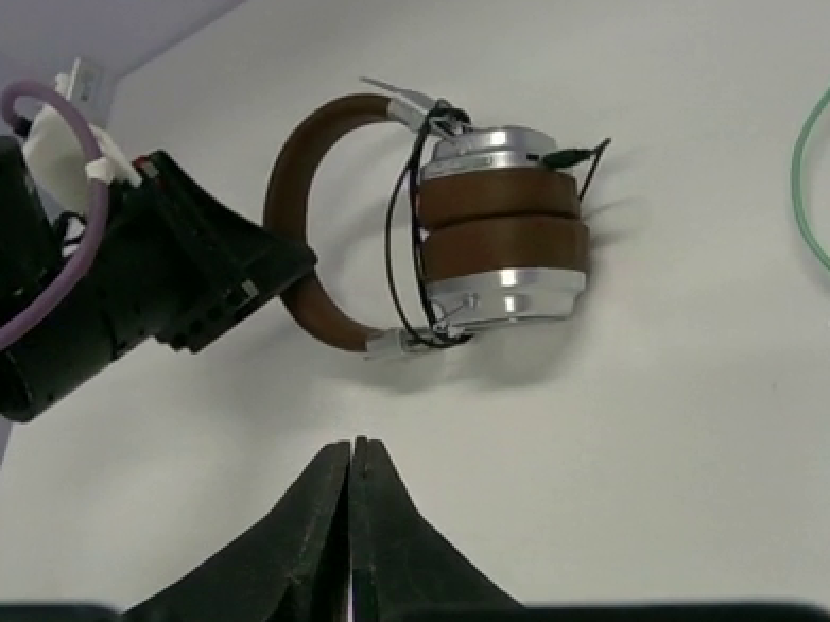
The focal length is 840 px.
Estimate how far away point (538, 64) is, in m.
0.500
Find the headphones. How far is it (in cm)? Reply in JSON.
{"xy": [497, 230], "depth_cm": 37.7}
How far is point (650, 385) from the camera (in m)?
0.378
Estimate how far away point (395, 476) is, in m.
0.125
